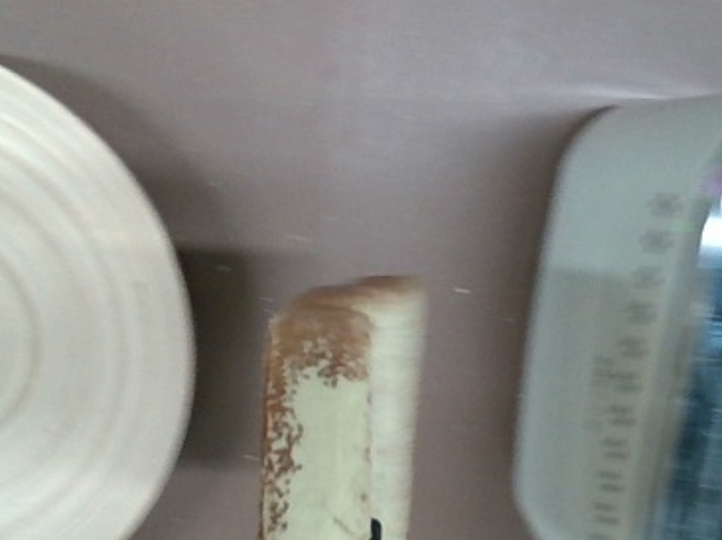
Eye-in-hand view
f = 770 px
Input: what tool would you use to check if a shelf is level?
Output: a spirit level
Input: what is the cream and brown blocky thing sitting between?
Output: a round ringed object and a pale container
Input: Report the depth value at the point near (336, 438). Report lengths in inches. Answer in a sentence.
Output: The point near (336, 438) sits about 4.9 in away.
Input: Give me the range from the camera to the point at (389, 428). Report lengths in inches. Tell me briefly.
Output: Looks like 8.5 in.
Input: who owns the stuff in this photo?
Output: i can't tell who owns it from the photo.
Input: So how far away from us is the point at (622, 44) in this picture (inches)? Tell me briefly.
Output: Estimated at 15.7 in.
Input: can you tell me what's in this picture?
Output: it's a blurry view of a dull mauve-grey surface with a pale round ringed object on the left, a cream block-like thing with patchy brown edges in the middle, and a pale rounded-corner container with grey markings on the right.
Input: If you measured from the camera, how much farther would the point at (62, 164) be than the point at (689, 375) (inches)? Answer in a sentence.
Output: The point at (62, 164) is farther by 5.1 in.
